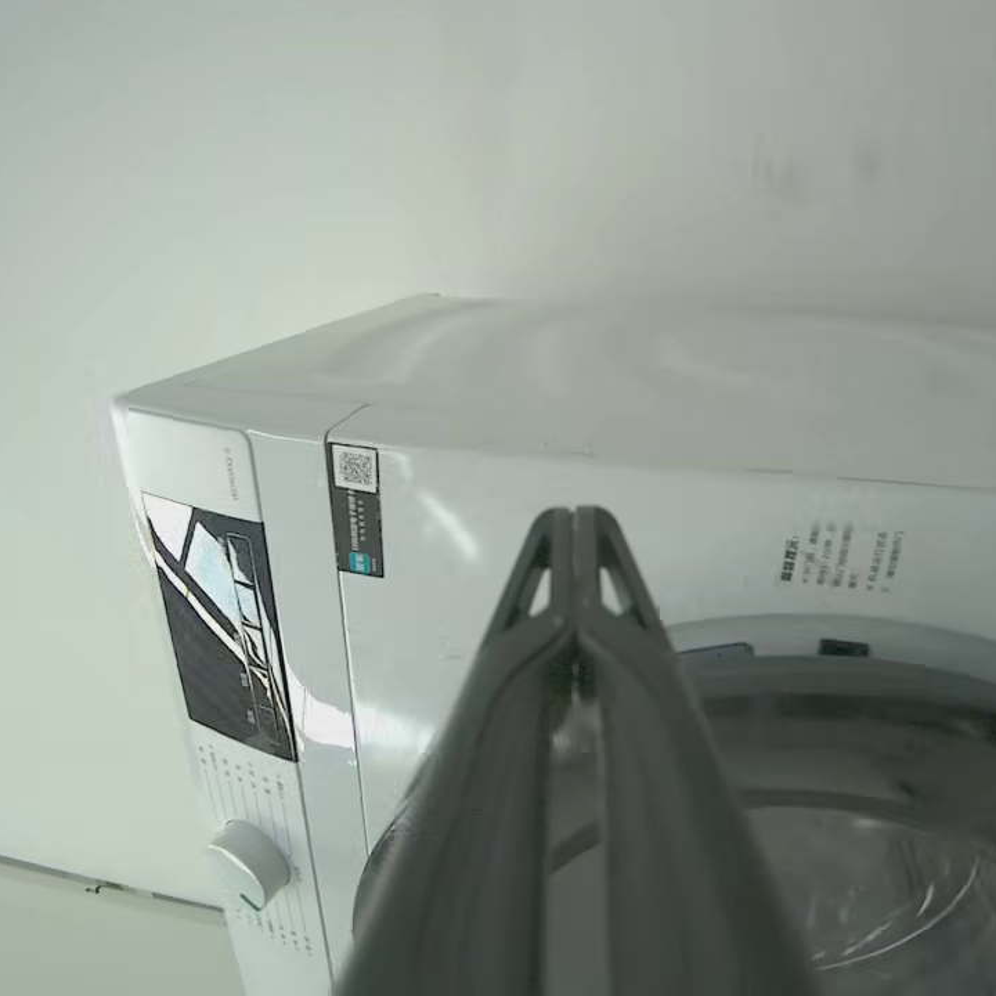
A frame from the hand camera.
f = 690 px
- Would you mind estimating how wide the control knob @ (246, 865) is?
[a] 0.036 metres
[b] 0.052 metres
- b
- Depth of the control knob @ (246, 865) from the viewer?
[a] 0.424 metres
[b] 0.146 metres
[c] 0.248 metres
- a
